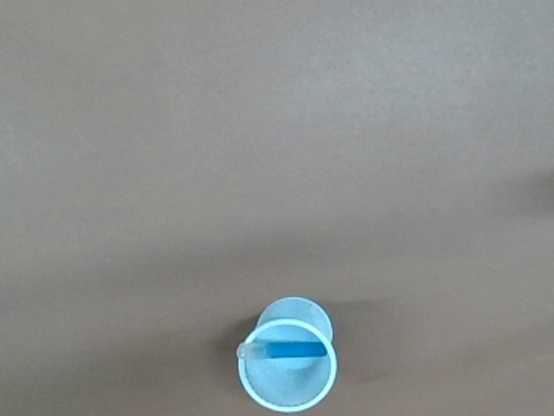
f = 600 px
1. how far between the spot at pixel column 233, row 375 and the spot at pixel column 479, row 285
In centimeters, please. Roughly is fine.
28 cm
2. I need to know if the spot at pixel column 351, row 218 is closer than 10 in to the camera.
no
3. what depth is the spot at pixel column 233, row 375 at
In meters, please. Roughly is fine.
0.65 m
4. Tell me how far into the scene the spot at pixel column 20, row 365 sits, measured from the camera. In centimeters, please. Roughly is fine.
66 cm
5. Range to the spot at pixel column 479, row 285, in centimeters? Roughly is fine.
62 cm
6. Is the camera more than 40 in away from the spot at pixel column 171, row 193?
no
